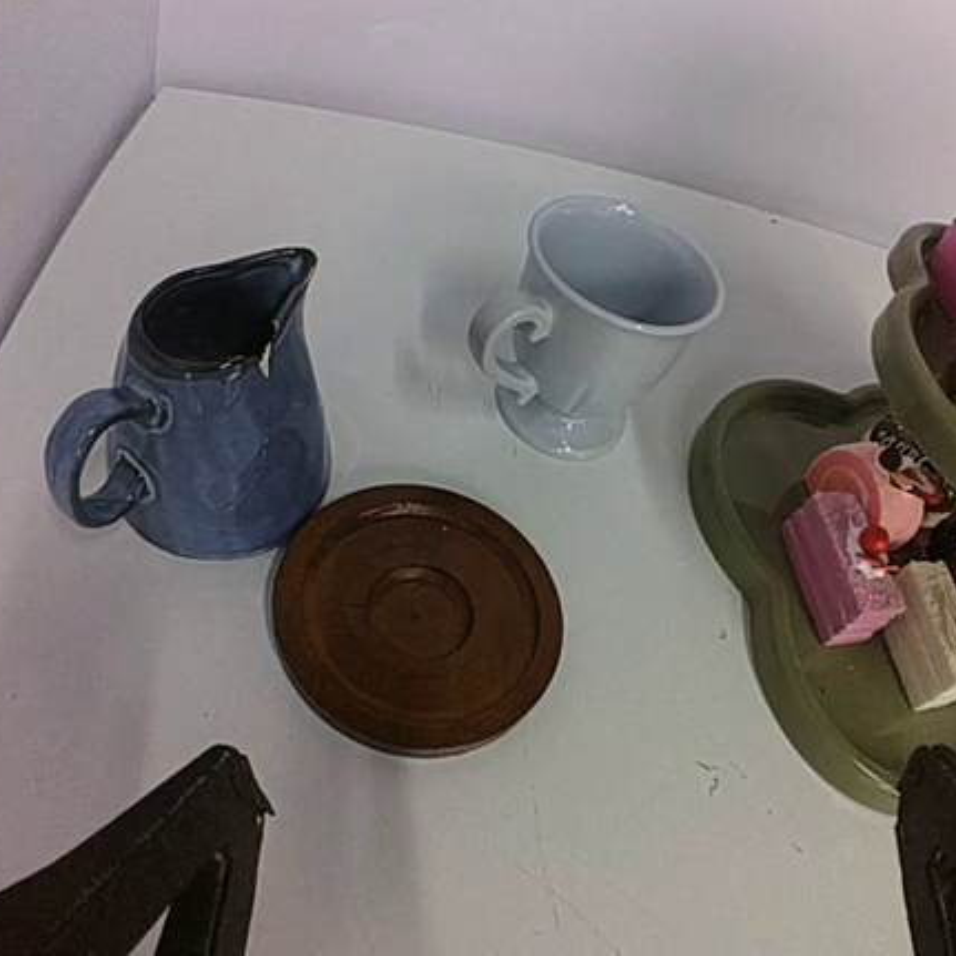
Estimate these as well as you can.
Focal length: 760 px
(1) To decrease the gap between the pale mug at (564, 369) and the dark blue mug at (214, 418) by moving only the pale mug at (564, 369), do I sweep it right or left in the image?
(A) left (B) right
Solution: (A)
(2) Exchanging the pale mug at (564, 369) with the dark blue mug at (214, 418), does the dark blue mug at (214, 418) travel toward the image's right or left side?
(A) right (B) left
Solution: (A)
